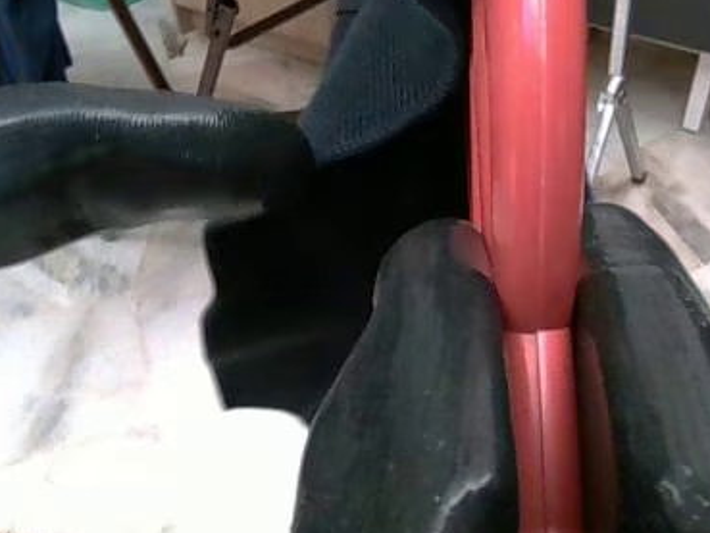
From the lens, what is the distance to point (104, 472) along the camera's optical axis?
105.5 centimetres

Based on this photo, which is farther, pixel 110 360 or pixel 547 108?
pixel 110 360

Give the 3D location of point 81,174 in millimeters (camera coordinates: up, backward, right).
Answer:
(13, -115, -38)

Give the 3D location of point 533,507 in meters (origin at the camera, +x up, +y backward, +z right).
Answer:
(-0.021, -0.068, 0.016)

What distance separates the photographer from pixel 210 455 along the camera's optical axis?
1.055 meters

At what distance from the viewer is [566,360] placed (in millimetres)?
72

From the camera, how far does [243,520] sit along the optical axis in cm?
97.6

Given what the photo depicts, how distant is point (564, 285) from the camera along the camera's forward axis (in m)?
0.073

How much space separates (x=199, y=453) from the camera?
106.0cm

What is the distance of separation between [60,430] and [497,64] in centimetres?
115.3

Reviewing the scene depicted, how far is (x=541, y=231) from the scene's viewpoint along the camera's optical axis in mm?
71

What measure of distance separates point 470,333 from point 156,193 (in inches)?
2.66

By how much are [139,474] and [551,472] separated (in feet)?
3.456

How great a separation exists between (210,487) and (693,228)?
90.0 cm

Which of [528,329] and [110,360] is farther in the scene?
[110,360]

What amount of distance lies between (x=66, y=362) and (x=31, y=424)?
0.368 ft

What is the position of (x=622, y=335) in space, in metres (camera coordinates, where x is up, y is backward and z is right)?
(-0.006, -0.066, 0.023)

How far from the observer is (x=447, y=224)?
0.274 ft

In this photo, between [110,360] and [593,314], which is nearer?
[593,314]

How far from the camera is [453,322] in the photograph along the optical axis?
68 millimetres
